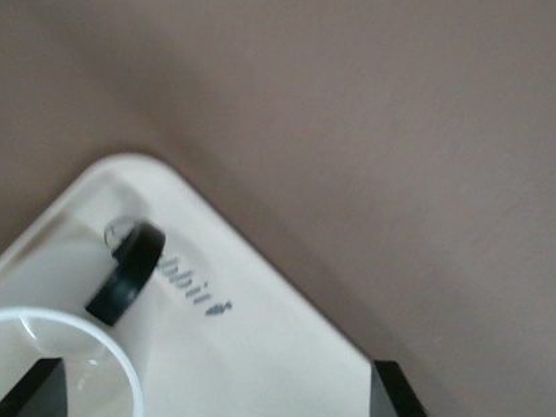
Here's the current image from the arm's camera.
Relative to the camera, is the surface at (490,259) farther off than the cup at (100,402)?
Yep
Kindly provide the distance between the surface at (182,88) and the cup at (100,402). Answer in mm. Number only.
172
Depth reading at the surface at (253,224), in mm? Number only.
300
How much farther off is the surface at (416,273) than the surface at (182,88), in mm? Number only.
48
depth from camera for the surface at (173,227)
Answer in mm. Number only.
291
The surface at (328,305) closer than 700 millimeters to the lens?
Yep
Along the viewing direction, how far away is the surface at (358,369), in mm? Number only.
336
